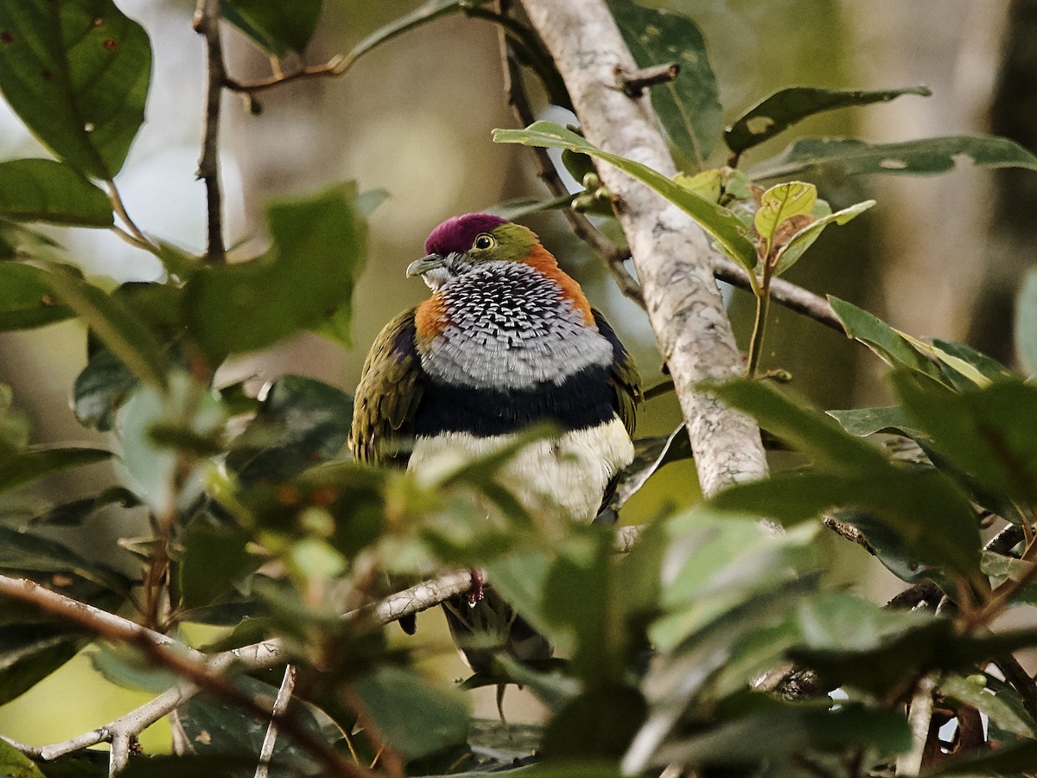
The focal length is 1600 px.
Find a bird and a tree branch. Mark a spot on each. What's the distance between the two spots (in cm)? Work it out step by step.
Bird: at (496, 393), depth ≈ 58.6 cm
Tree branch: at (551, 175), depth ≈ 61.0 cm
Offset across the image ≈ 8.6 cm
Depth offset = 61.0 - 58.6 = 2.4 cm
Distance = sqrt(offset across the image^2 + depth offset^2) = sqrt(8.6^2 + 2.4^2) = 8.9 cm
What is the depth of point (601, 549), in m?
0.302
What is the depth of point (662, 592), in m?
0.306
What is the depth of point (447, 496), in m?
0.304
